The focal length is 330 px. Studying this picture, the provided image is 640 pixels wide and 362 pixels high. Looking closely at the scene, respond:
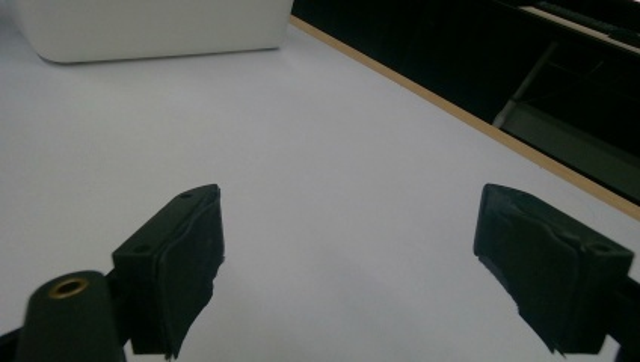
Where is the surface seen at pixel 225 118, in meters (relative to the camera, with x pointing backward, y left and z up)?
(-0.285, 0.081, 0.054)

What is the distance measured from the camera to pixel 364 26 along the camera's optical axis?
1.515 meters

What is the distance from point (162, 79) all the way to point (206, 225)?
27.8 cm

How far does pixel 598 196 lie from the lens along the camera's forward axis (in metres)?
0.391

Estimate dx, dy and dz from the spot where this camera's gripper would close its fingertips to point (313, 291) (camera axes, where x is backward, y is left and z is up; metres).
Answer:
(-0.069, 0.012, -0.055)

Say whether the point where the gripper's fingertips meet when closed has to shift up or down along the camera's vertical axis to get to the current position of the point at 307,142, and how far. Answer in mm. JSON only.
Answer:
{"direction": "up", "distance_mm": 40}

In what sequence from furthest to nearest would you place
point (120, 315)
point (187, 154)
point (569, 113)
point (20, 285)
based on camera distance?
point (569, 113) > point (187, 154) > point (20, 285) > point (120, 315)

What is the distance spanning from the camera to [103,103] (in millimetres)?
258

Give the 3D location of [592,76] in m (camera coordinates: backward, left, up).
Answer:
(-1.436, -1.205, 0.462)

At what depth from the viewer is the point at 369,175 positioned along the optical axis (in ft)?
0.907

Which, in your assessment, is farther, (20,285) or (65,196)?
(65,196)

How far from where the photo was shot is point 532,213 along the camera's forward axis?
78 millimetres

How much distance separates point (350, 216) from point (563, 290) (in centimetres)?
16.7

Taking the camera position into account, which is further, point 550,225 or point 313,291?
point 313,291

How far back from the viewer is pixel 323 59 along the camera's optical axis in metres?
0.454

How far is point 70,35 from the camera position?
0.271 meters

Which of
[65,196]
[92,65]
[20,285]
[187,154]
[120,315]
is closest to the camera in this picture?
[120,315]

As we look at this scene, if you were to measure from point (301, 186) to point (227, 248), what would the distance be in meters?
0.077

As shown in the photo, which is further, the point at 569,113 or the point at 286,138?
the point at 569,113

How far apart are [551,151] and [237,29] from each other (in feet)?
5.543

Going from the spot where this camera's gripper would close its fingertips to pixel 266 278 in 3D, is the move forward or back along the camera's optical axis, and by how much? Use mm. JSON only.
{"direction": "forward", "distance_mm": 67}

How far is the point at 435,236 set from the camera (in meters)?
0.241

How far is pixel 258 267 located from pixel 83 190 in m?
0.113

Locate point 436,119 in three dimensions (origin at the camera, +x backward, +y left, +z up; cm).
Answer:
(-40.1, -14.4, 7.5)

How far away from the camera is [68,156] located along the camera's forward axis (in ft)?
0.683

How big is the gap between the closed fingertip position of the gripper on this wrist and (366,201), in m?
0.141
